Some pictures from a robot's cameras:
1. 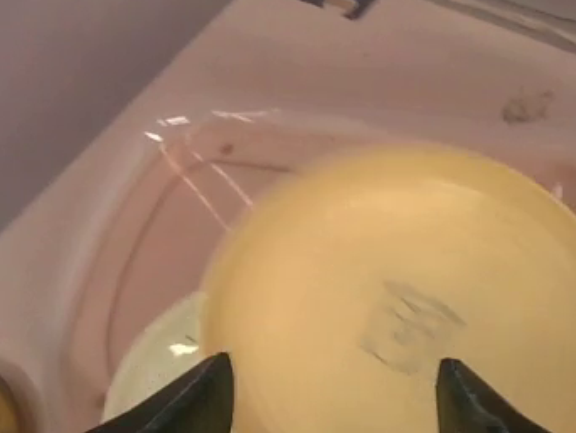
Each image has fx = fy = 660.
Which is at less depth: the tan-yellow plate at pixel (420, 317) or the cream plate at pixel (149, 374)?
the tan-yellow plate
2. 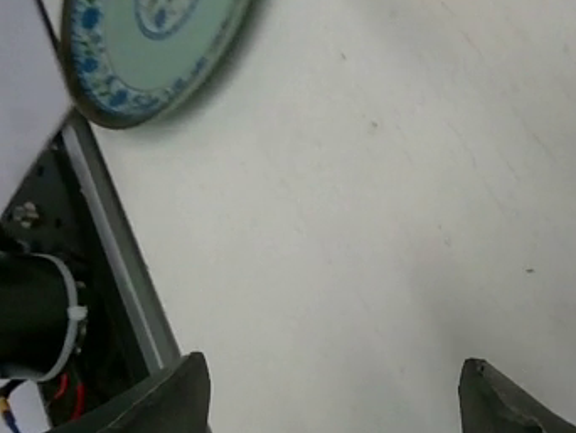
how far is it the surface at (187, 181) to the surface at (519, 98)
16.1 centimetres
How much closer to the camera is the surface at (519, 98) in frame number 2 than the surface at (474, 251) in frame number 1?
11.1 centimetres
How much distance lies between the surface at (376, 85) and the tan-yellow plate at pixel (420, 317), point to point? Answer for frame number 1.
19.6 centimetres
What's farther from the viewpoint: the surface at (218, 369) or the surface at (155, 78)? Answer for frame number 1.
the surface at (155, 78)
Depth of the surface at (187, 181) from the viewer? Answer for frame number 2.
31.4 centimetres
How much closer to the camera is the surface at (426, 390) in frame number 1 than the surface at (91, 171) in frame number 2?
8.7 centimetres
